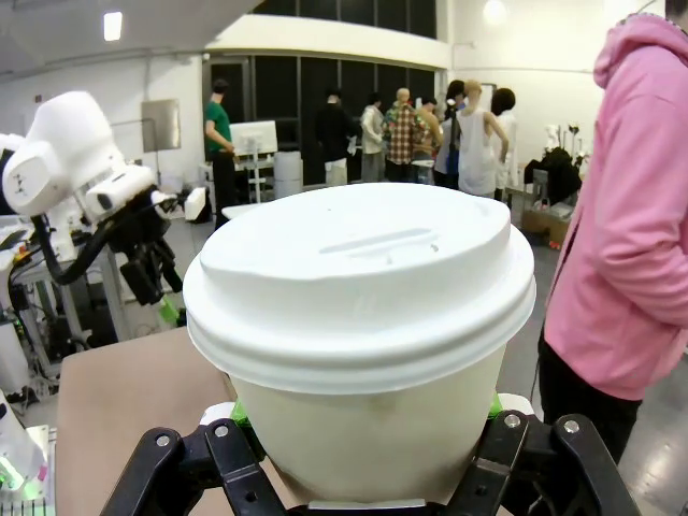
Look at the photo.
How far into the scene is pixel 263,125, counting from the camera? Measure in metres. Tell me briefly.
The z-distance from the camera to pixel 263,125 is 4.84 m.
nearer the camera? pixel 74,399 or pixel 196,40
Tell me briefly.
The nearer to the camera, of pixel 74,399 and pixel 196,40, is pixel 74,399.
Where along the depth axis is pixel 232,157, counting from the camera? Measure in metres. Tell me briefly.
The distance between the lens and pixel 232,157 is 4.21 m.
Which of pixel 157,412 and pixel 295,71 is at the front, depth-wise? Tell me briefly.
Of pixel 295,71 and pixel 157,412, the one nearer the lens is pixel 157,412.
